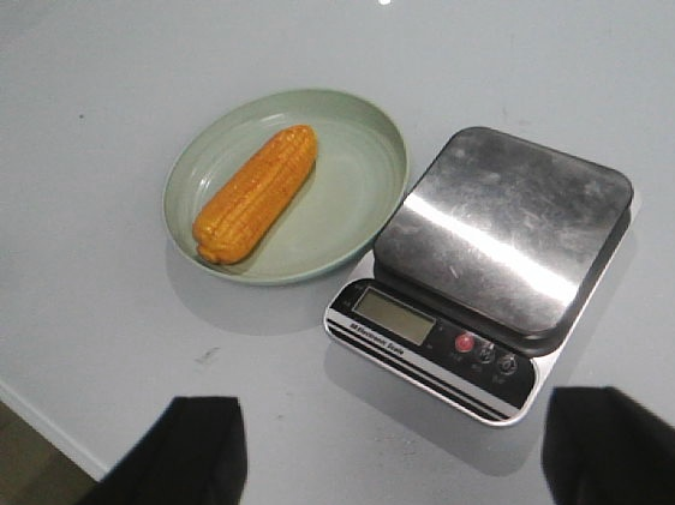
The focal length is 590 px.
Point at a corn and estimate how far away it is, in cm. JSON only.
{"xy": [236, 218], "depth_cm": 42.7}
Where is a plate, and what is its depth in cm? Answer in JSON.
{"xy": [351, 194], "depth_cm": 47.1}
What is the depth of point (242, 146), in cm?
51.5
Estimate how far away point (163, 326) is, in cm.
43.7
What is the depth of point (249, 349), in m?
0.415
